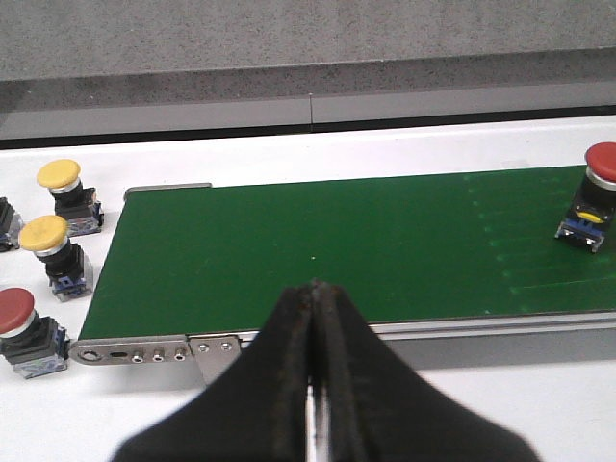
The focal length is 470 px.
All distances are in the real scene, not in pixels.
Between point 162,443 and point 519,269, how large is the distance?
0.337 metres

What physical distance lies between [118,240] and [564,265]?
345 mm

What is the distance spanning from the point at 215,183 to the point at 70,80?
19.5 cm

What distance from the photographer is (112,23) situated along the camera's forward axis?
24.29 inches

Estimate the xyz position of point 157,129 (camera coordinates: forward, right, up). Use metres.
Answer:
(0.589, -0.188, 0.099)

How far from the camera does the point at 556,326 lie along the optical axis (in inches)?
13.03

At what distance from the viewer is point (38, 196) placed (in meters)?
0.529

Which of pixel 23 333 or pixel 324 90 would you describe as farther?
pixel 324 90

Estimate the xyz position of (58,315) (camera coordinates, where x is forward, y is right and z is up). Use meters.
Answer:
(0.419, -0.221, -0.093)

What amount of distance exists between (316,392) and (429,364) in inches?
11.69

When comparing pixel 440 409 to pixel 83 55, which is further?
pixel 83 55

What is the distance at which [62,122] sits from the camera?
1.892 feet

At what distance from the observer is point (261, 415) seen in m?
0.065

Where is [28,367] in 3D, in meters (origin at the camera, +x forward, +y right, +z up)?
(0.366, -0.216, -0.121)

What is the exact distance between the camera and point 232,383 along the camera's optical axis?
0.240 ft

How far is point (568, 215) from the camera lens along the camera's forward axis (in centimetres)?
35.4

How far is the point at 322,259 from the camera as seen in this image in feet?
1.193

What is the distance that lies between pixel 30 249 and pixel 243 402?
37.7 cm

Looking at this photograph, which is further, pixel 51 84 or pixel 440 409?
pixel 51 84

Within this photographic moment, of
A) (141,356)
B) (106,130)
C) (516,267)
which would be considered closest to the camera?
(141,356)

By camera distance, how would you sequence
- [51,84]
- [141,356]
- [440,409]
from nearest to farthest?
1. [440,409]
2. [141,356]
3. [51,84]

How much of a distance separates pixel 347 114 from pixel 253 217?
0.789ft

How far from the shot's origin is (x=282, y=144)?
0.579 m
